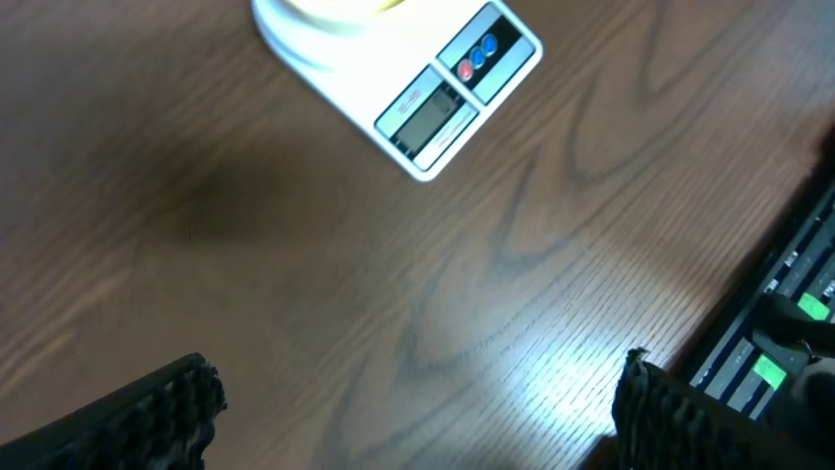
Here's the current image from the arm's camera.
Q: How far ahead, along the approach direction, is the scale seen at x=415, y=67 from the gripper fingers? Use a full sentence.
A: Moving straight along its axis, the tool tip reaches the level of the scale seen at x=415, y=67 after 28.1 centimeters.
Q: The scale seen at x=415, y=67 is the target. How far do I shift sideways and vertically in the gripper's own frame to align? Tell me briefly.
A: The gripper should go 0.4 centimeters left and 4.5 centimeters up.
